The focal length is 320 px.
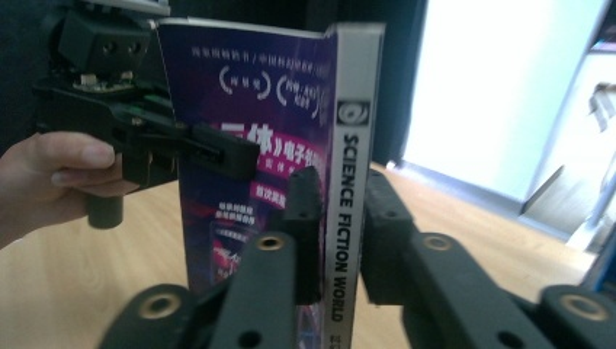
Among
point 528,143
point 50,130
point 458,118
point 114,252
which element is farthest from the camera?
point 458,118

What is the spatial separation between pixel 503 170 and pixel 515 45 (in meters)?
0.626

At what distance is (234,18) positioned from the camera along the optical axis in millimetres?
1196

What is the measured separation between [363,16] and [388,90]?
1.139 ft

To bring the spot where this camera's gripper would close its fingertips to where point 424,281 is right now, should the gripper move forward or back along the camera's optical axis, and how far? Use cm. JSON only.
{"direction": "back", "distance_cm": 5.2}

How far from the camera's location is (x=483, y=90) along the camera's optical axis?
63.86 inches

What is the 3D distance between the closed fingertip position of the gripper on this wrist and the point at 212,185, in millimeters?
105

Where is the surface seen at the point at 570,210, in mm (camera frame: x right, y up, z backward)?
(1415, -194, -1686)

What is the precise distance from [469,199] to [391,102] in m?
0.749

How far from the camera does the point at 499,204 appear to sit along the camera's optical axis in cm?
171.5

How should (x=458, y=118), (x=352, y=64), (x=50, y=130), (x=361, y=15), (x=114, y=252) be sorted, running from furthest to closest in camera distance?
(x=458, y=118) → (x=361, y=15) → (x=114, y=252) → (x=50, y=130) → (x=352, y=64)

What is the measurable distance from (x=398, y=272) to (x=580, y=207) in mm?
2201

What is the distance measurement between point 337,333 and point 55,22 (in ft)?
0.711

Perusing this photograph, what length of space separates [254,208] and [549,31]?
1.754m

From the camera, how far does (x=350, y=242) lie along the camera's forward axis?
71 mm

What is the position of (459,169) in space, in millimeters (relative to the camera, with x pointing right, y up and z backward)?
(883, 27, -1825)

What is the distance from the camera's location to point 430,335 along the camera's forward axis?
0.203 feet

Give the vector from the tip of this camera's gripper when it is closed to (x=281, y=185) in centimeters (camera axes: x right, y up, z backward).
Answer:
(-2.4, 0.0, -7.2)

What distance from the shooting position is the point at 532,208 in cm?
168.6

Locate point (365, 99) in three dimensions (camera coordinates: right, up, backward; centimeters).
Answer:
(1.1, 1.4, -6.1)

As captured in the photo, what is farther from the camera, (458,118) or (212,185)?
(458,118)

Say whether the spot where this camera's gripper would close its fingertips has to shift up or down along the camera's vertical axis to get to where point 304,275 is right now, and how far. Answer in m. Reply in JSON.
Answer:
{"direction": "down", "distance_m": 0.018}

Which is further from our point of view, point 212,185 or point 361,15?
point 361,15

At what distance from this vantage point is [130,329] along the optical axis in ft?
0.160

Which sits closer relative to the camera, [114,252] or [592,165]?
[114,252]

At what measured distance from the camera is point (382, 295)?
0.256ft

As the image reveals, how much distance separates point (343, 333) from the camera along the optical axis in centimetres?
7.8
